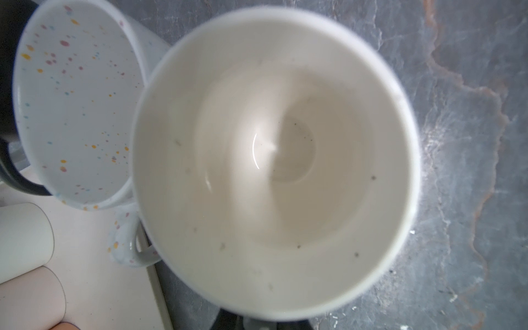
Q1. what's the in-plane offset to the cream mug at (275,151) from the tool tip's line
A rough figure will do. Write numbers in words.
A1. one centimetre to the right, four centimetres up

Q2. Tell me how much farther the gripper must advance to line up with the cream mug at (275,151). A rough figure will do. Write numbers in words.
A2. six centimetres

